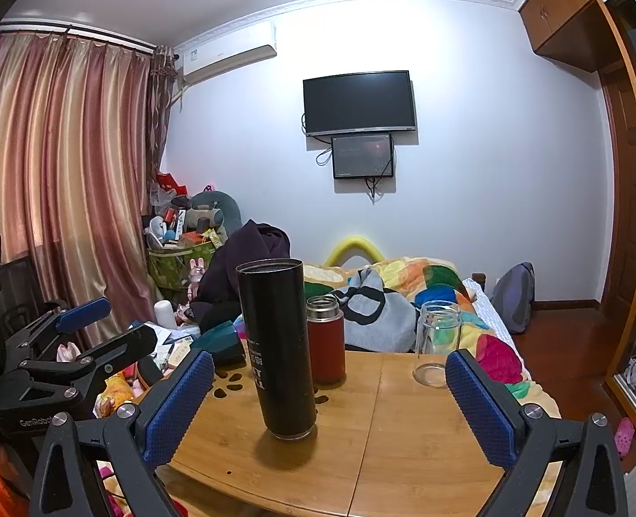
1. What depth does the camera see the spot at 429,135 at?
1.61 m
2. does the spot at 115,376 exceed 1 m in distance from the camera
no
3. Is the spot at 252,44 less than 1 m out from the lens?
no
4. Give me the direct distance from the spot at 92,271 to the spot at 115,376.
1.18 m
5. what is distance between the spot at 338,128 and the spot at 252,44
1.01 m
